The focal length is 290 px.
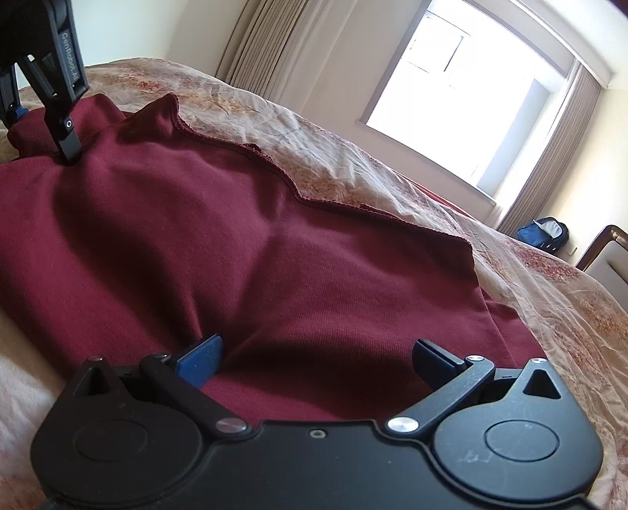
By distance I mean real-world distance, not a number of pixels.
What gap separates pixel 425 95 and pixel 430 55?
0.50m

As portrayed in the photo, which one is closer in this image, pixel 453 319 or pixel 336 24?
pixel 453 319

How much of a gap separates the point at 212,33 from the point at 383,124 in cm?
170.2

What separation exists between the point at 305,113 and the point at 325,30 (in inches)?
31.42

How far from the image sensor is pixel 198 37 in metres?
1.51

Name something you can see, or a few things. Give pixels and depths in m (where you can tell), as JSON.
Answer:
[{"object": "window", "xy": [471, 98]}, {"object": "blue bag", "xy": [544, 232], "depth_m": 1.790}, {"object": "chair", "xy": [605, 255]}]

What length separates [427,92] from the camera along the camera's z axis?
2.24 m

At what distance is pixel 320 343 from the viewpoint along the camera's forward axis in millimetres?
145

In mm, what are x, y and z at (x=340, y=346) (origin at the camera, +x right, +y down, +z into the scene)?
(12, 39, 147)

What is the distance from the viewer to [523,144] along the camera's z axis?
2.43 meters

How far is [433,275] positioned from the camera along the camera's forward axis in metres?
0.26

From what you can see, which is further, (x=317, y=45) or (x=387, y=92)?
(x=387, y=92)

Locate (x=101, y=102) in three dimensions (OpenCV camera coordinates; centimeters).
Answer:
(-22.1, -17.1, 20.1)

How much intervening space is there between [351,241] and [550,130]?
2879 mm

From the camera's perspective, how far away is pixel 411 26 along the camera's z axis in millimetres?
1773

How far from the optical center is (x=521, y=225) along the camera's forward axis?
223.3 cm

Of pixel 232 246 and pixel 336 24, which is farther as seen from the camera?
pixel 336 24

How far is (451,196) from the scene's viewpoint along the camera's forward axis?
2486mm
